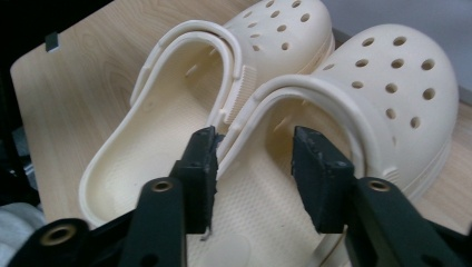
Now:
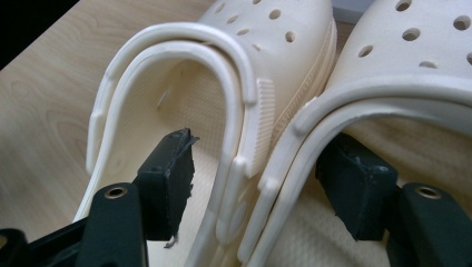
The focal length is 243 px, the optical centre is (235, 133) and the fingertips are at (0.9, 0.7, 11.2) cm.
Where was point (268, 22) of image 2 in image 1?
[275, 33]
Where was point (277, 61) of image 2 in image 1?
[269, 60]
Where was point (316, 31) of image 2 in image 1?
[307, 46]
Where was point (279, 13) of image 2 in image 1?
[285, 28]
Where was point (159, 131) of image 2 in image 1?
[183, 93]
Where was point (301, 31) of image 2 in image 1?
[295, 44]
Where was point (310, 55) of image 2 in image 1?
[295, 61]
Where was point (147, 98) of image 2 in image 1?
[180, 66]
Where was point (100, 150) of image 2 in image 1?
[142, 92]
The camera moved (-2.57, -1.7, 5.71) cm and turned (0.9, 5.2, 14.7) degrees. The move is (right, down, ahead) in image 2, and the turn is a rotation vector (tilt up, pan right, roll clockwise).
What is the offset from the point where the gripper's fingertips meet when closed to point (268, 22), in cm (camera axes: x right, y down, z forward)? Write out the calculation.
In image 1: (275, 33)
Lens distortion: small
With the camera's turn undone = (275, 33) rotated by (-0.9, -5.2, -14.7) degrees = (227, 34)
Parallax in x = 227 - 268 = -41 px
Pixels from centre = 227 - 235 = -8 px
Depth = (focal length * move right - pixels from centre * move ahead) / parallax = (243 * (-2.57) - (-8) * 5.71) / (-41) = (-624.51 - (-45.68)) / (-41) = -578.83 / (-41) = 14.1 cm
Right of the camera = (x - centre x) * depth / focal length = (268 - 235) * 14.1 / 243 = 1.9 cm
Down from the camera = (y - centre y) * depth / focal length = (22 - 133) * 14.1 / 243 = -6.4 cm
Offset = (right, down, depth) - fingertips = (1.9, -6.4, 14.1) - (0.9, 0.7, 11.2) = (1.0, -7.1, 2.9) cm
Between the fingers? no
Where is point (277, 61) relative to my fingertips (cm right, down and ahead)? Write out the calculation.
In image 1: (269, 60)
Lens distortion: small
With the camera's turn undone = (269, 60) rotated by (-0.9, -5.2, -14.7) degrees = (228, 61)
Parallax in x = 228 - 277 = -49 px
Pixels from centre = 228 - 235 = -7 px
Depth = (focal length * move right - pixels from centre * move ahead) / parallax = (243 * (-2.57) - (-7) * 5.71) / (-49) = (-624.51 - (-39.97)) / (-49) = -584.54 / (-49) = 11.9 cm
Right of the camera = (x - centre x) * depth / focal length = (277 - 235) * 11.9 / 243 = 2.1 cm
Down from the camera = (y - centre y) * depth / focal length = (61 - 133) * 11.9 / 243 = -3.5 cm
Offset = (right, down, depth) - fingertips = (2.1, -3.5, 11.9) - (0.9, 0.7, 11.2) = (1.2, -4.2, 0.7) cm
Between the fingers? no
